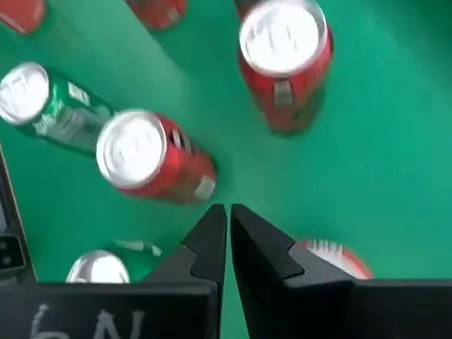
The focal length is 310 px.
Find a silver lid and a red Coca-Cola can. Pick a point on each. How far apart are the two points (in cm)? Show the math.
Silver lid: pixel (283, 38), depth: about 19.3 cm
Red Coca-Cola can: pixel (155, 166), depth: about 20.4 cm
Difference across the image: about 11.6 cm
Depth difference = 20.4 - 19.3 = 1.1 cm
Distance = sqrt(difference across the image^2 + depth difference^2) = sqrt(11.6^2 + 1.1^2) = 11.7 cm
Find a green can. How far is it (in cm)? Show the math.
Pixel: (45, 104)
Opposite edges: (37, 137), (66, 78)
Size in pixels = sqrt((66 - 37)^2 + (137 - 78)^2) = 66 px
True size: about 5.5 cm
Depth = focal length * true size / size in pixels = 310 * 5.5 / 66 = 25.8 cm
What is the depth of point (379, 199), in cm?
26.9
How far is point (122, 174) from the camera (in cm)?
21.0
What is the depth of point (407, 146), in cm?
27.1
